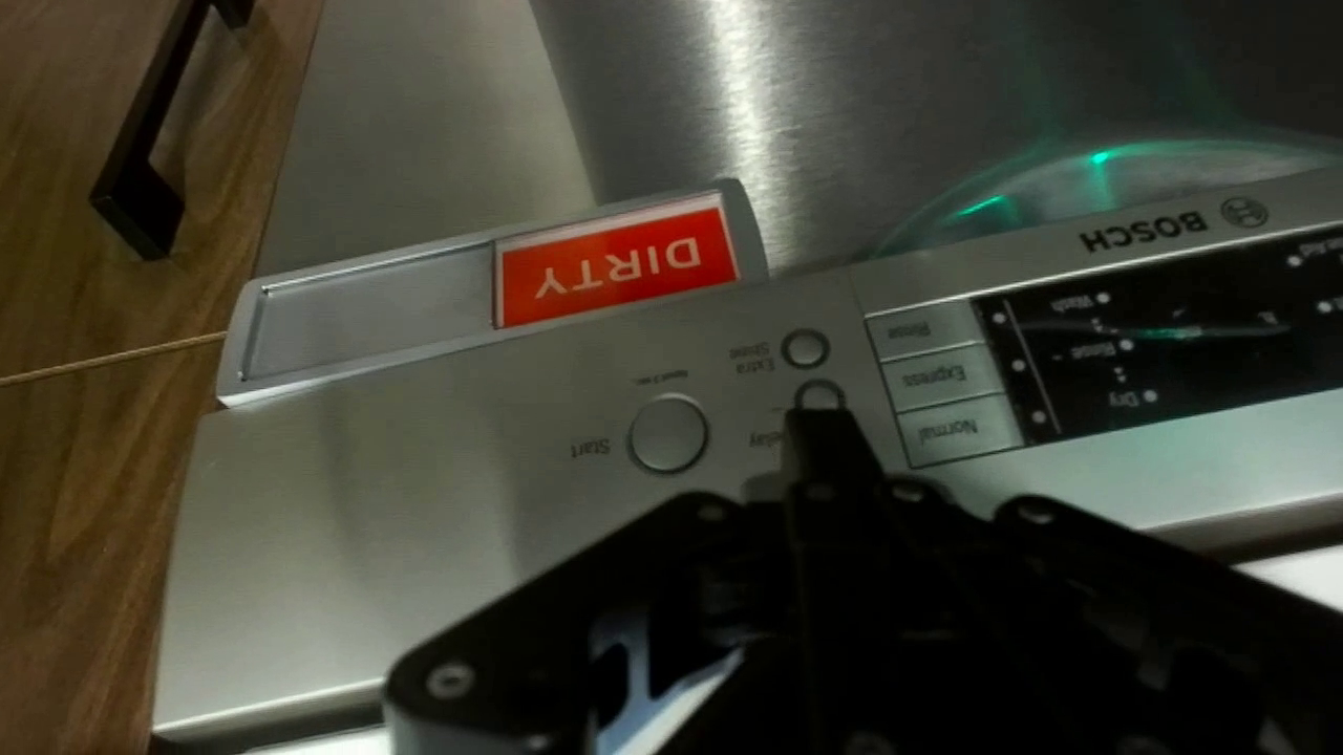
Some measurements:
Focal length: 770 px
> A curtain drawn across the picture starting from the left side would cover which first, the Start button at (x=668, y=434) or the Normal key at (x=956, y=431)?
the Start button
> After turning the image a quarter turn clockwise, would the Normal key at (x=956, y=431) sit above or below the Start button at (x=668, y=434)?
below
